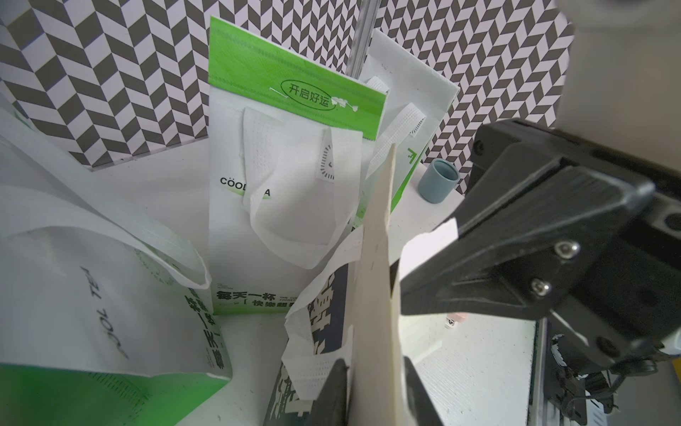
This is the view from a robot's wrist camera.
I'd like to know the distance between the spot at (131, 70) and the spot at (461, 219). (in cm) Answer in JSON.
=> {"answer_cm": 45.2}
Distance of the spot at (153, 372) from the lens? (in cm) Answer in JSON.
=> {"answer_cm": 12.7}
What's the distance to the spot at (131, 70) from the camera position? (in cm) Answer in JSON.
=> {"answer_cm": 31.5}
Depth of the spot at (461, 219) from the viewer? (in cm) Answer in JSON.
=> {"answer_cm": 9.1}
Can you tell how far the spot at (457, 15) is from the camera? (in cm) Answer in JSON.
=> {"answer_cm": 51.9}
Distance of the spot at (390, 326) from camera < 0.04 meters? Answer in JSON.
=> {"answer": false}
